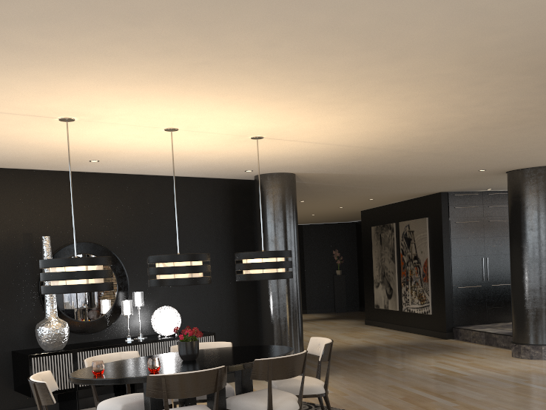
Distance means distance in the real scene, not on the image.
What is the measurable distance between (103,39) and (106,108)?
1427 mm

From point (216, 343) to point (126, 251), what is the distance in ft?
6.64

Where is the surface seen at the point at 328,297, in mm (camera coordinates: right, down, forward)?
(1714, 2812, 19854)

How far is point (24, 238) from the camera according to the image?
7.14 m

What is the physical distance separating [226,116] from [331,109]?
2.71 ft

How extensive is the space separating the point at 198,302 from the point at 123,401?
301 cm

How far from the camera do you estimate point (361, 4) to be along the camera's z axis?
3204mm

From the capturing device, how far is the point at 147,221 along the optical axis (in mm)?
8078

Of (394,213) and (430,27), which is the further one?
(394,213)

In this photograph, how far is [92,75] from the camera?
13.3 ft

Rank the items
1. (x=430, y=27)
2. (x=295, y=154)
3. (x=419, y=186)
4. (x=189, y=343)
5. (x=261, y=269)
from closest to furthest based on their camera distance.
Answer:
(x=430, y=27) < (x=189, y=343) < (x=261, y=269) < (x=295, y=154) < (x=419, y=186)

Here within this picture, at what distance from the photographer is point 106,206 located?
778 cm

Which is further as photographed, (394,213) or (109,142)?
(394,213)

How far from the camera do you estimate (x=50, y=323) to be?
6706mm

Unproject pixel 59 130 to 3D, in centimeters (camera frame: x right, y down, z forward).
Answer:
(-175, -60, 548)

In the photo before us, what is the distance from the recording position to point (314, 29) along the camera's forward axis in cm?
350

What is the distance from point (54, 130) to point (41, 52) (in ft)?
6.39

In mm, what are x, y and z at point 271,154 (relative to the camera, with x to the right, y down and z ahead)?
(-12, -534, 7164)

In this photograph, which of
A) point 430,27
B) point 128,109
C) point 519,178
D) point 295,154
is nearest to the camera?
point 430,27

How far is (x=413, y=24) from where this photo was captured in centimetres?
350

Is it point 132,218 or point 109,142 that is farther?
point 132,218

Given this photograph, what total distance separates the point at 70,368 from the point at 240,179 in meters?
3.53

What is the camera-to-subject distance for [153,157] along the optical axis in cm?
696
